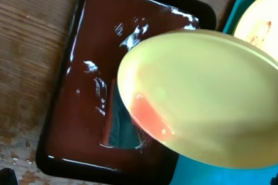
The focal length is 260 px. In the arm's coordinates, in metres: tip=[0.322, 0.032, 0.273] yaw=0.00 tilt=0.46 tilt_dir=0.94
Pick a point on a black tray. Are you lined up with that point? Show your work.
Black tray: pixel (88, 90)
Where the gripper would land: (87, 97)
Error right in the picture ~ 0.001 m
Error up in the picture ~ 0.009 m
Picture right, in the arm's axes = (cos(yaw), sin(yaw)) = (cos(0.00), sin(0.00)) = (1.000, 0.000)
Picture up, in the arm's axes = (-sin(yaw), cos(yaw)) = (0.000, 1.000)
Move = error right * picture right + error up * picture up = 0.001 * (1.000, 0.000) + 0.009 * (0.000, 1.000) = (0.001, 0.009) m
Target = tip + move = (0.322, 0.032) + (0.001, 0.009) = (0.323, 0.041) m
Length of the move = sqrt(0.001**2 + 0.009**2) = 0.009 m
Lined up (within 0.02 m)? 0.009 < 0.02, so yes
